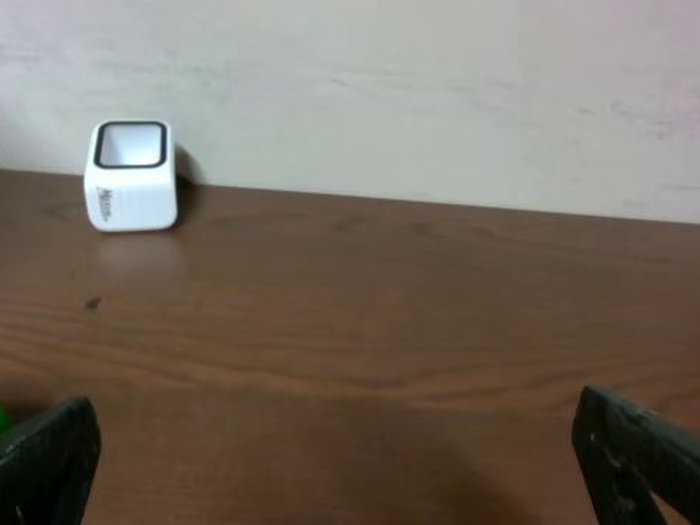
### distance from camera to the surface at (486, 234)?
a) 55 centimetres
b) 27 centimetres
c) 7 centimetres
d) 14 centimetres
a

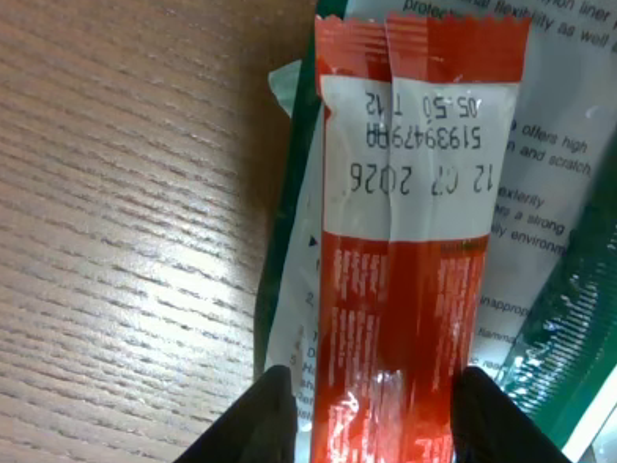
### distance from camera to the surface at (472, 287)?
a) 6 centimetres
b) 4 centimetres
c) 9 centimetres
c

